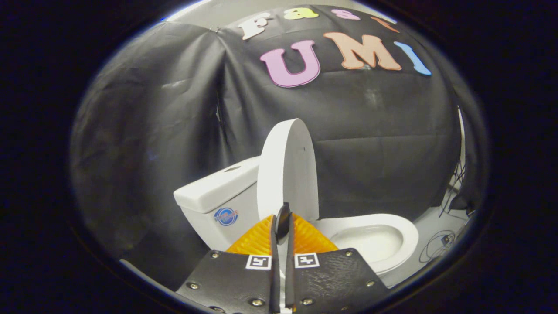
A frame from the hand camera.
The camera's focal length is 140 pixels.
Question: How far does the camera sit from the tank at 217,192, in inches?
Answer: 8.5 in

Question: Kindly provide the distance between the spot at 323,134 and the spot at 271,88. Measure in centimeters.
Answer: 40.1 cm

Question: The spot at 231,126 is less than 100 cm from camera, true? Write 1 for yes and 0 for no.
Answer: 1

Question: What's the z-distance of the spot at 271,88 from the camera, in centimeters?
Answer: 67.7 cm

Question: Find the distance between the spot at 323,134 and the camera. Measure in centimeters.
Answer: 64.3 cm

